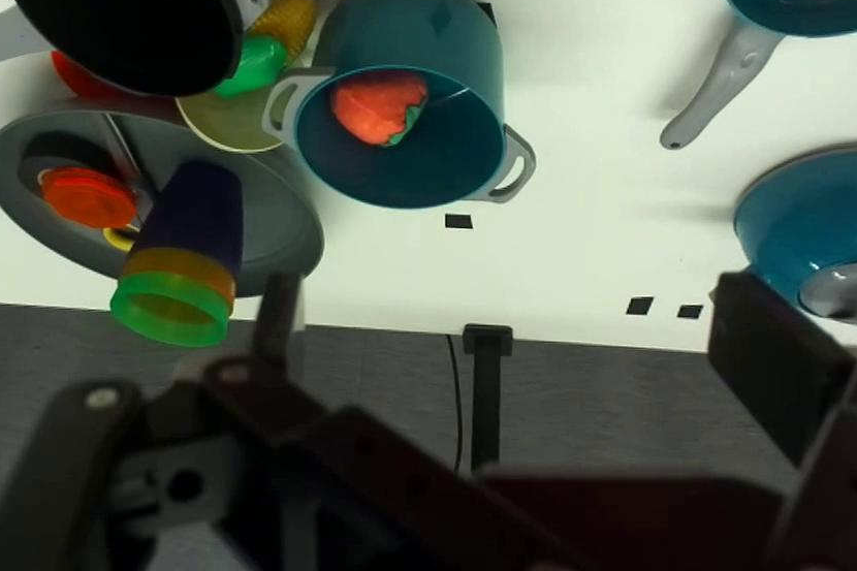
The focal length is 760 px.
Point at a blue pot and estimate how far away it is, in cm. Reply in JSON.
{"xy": [416, 27], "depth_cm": 38.5}
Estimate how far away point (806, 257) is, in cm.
47.1
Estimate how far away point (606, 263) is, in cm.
61.7
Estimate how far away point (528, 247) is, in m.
0.611
